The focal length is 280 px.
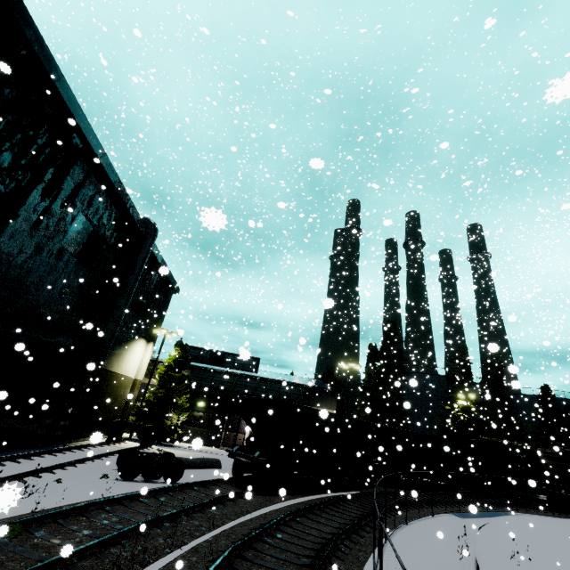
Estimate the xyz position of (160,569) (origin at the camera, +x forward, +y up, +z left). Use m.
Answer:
(6.43, -6.42, 2.80)

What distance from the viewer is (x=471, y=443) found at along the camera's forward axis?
28.8m

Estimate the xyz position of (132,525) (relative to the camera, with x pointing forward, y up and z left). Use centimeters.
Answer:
(745, -630, 399)

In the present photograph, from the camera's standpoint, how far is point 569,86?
1.40 m

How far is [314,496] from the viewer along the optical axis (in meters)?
15.9

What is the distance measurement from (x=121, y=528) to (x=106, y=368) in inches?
712

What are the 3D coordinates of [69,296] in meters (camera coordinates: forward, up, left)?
(17.19, -0.67, 13.02)

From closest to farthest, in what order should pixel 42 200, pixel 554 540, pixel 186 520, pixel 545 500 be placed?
1. pixel 186 520
2. pixel 42 200
3. pixel 554 540
4. pixel 545 500

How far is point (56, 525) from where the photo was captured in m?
7.39

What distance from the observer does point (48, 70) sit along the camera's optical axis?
12062 mm

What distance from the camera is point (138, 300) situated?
86.9 ft

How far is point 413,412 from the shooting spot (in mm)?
41688

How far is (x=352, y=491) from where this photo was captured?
19.1m

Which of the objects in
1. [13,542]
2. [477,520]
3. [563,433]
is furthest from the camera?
[563,433]

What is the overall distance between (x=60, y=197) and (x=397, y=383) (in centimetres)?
1827

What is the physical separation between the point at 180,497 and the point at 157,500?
1.10 m

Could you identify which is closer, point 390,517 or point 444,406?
point 390,517

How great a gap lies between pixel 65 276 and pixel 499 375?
1927 inches

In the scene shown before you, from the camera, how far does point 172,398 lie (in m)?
26.5

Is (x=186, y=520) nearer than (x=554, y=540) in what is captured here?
Yes

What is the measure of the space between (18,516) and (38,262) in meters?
11.4

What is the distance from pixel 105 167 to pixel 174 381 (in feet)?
65.9

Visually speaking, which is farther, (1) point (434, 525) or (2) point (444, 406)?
(2) point (444, 406)
